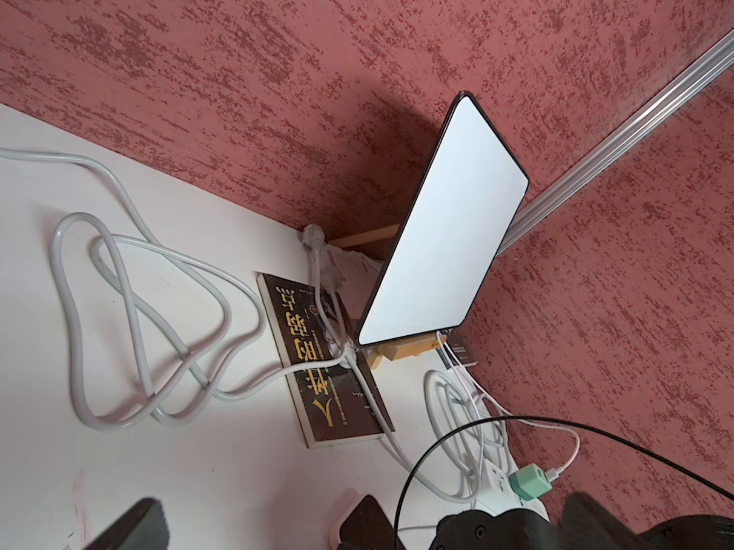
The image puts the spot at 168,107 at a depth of 44.9 centimeters.
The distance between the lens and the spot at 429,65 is 53.2 centimeters.
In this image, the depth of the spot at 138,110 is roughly 44.0 centimeters.
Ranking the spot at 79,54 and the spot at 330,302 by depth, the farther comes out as the spot at 330,302.
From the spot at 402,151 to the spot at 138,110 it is 35.4 centimeters.
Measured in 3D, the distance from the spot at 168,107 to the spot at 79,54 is 8.6 centimeters.
